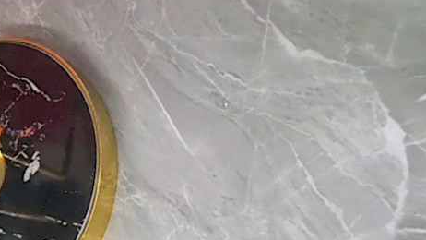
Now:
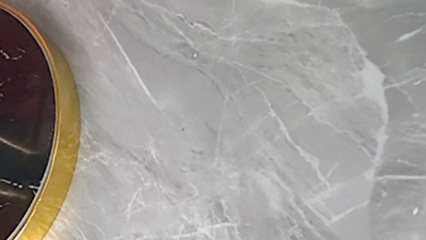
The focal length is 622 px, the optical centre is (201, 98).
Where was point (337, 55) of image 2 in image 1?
[360, 111]
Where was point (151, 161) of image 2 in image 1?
[184, 204]
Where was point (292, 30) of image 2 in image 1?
[319, 85]
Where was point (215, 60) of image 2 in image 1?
[245, 110]
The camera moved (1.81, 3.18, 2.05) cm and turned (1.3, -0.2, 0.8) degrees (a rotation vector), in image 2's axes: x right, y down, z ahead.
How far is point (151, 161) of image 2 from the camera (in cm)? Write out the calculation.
Same point in image 1: (184, 204)
Lens distortion: small, but non-square pixels can throw off triangulation
Estimated depth ≈ 31.3 cm
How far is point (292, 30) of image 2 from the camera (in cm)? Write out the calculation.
Same point in image 1: (319, 85)
Lens distortion: small, but non-square pixels can throw off triangulation
Estimated depth ≈ 31.0 cm
